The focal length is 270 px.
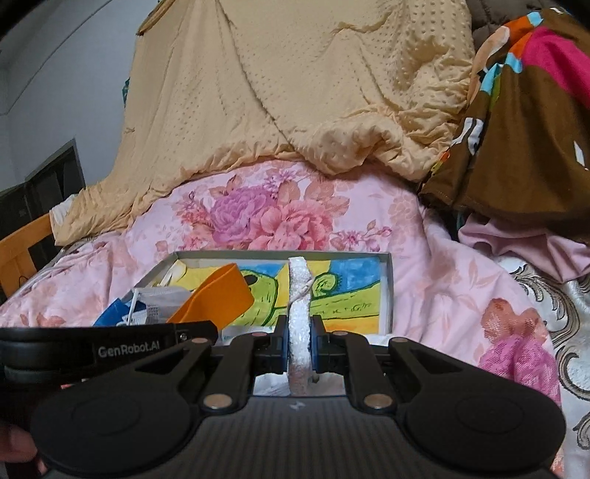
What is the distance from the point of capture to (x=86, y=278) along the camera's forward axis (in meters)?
0.395

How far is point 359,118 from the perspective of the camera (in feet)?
1.320

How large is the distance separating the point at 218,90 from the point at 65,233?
55.3cm

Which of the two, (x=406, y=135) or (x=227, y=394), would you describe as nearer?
(x=227, y=394)

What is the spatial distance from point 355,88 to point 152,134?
0.630m

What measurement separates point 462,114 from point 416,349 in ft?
1.477

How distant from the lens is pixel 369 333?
261 millimetres

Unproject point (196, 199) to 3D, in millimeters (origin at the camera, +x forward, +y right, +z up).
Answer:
(523, -208, 116)

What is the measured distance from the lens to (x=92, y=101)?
3.068 feet

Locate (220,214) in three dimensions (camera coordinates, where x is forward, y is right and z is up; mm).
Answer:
(492, -145, 76)

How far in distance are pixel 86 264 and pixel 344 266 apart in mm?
482

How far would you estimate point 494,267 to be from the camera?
213 millimetres

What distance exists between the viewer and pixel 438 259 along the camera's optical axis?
288 mm

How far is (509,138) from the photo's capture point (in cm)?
20.8

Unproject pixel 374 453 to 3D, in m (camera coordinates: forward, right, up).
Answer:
(0.039, 0.014, -0.036)

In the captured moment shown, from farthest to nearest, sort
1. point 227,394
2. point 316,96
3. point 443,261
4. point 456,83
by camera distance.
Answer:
point 316,96 → point 456,83 → point 443,261 → point 227,394

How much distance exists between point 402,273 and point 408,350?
273 millimetres

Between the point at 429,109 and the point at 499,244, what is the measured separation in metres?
0.254

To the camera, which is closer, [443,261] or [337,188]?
[443,261]

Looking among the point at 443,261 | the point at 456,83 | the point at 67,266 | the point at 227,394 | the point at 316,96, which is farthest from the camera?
the point at 316,96

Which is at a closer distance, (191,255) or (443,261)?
(443,261)

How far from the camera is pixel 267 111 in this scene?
562 mm

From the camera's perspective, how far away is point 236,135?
0.544 metres
